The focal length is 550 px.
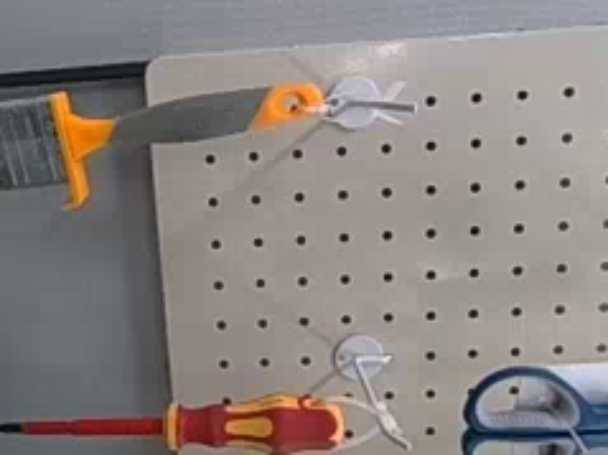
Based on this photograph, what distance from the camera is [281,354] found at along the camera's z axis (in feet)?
1.283

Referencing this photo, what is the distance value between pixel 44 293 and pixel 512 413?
1.055 ft

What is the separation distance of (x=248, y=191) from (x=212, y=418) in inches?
5.78

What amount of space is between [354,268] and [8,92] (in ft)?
0.898

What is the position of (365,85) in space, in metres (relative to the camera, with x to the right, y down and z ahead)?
(0.037, -0.091, 0.362)

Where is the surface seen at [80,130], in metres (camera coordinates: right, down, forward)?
(-0.123, -0.053, 0.289)

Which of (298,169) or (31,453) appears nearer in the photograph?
(298,169)

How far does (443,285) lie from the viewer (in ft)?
1.290

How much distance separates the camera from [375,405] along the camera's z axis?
32.8cm

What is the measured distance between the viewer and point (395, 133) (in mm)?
372

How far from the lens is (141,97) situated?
377 mm

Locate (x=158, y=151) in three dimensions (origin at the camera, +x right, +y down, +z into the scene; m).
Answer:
(-0.097, -0.051, 0.358)

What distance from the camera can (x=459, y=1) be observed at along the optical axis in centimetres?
38.7

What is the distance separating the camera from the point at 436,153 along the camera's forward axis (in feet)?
1.235

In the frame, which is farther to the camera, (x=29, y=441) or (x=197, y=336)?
(x=29, y=441)

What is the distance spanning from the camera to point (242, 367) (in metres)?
0.390

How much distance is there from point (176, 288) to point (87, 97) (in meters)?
0.150

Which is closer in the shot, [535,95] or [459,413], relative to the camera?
[535,95]

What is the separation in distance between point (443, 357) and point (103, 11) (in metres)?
0.337

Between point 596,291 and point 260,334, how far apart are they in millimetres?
228

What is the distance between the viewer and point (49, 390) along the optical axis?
1.343 feet
